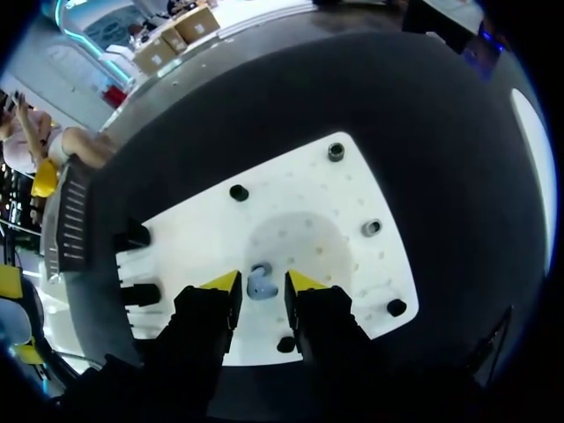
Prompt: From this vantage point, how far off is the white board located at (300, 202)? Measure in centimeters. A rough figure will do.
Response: Around 13cm.

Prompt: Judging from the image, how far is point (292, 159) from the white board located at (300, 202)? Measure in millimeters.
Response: Straight line: 35mm.

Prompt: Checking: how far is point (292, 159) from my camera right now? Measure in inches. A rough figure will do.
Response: I'd say 5in.

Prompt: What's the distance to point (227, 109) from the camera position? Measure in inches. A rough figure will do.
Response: The depth is 7in.

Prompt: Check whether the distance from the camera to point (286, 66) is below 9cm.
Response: No

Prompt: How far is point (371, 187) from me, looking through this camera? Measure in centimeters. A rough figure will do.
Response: Looks like 12cm.

